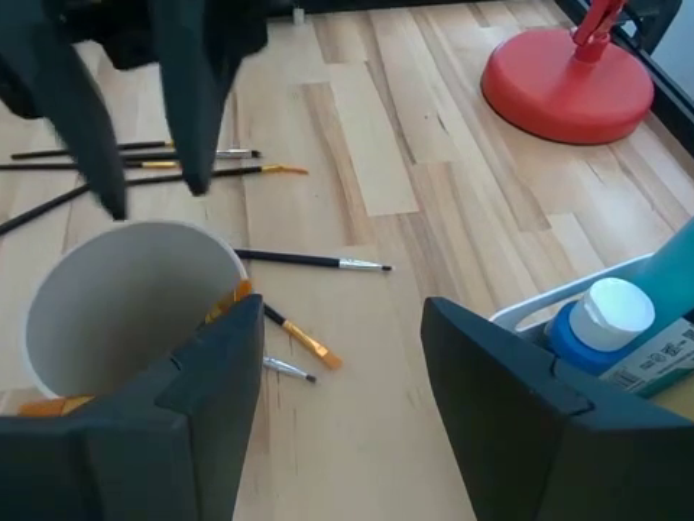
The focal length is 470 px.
1. How far away does the spot at pixel (349, 170) sit from the point where this was shot?
(A) 26.4 in
(B) 45.2 in
(C) 15.5 in
(C) 15.5 in
2. Estimate the distance from the camera to the spot at pixel (240, 430).
(A) 5.7 in
(B) 3.3 in
(C) 1.9 in
(D) 1.1 in
(B) 3.3 in
3. Give me the depth of the spot at pixel (373, 68).
(A) 4.9 in
(B) 2.5 in
(C) 18.8 in
(D) 9.6 in
(C) 18.8 in
4. I'd like to know the distance between the spot at pixel (240, 430) and the spot at pixel (469, 81).
(A) 11.0 in
(B) 18.3 in
(B) 18.3 in
5. Does the spot at pixel (324, 421) sit beyond the 5 in mark from the camera?
(A) Yes
(B) No
(A) Yes
